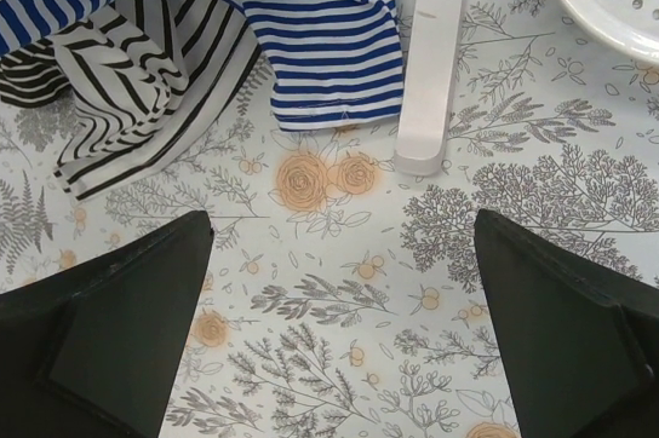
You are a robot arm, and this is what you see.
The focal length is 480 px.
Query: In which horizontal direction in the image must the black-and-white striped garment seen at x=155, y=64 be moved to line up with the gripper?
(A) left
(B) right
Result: (B) right
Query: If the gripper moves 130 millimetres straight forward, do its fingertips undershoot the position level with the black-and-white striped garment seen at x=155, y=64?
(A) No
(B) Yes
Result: (B) Yes
